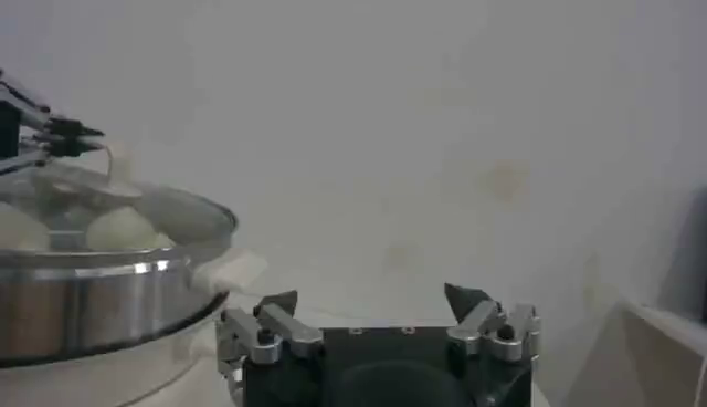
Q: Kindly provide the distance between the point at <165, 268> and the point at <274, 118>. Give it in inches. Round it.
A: 19
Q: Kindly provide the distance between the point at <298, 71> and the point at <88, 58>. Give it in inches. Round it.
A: 16
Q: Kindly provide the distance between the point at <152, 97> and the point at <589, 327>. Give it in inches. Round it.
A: 39
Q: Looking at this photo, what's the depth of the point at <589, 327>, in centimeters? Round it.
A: 72
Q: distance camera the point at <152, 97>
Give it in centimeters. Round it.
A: 69
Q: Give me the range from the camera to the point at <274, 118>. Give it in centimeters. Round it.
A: 69
